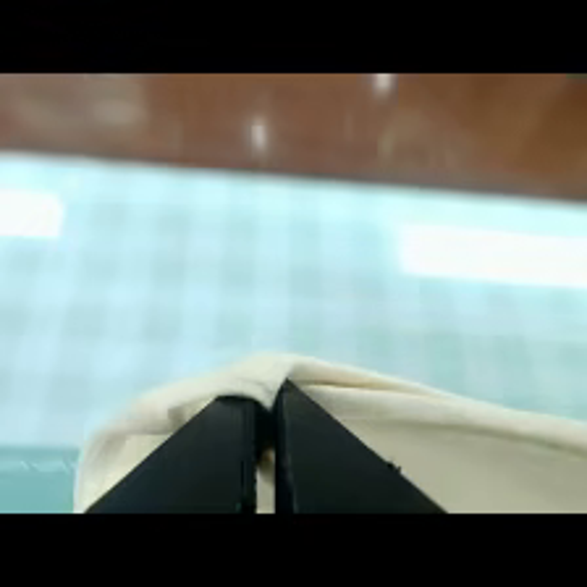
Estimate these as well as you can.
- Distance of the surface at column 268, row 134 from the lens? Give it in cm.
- 63.5 centimeters
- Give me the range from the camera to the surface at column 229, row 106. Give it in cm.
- 64.8 centimeters
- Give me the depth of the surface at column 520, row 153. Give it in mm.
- 667 millimeters
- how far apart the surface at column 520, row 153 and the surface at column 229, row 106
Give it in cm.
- 31.1 centimeters
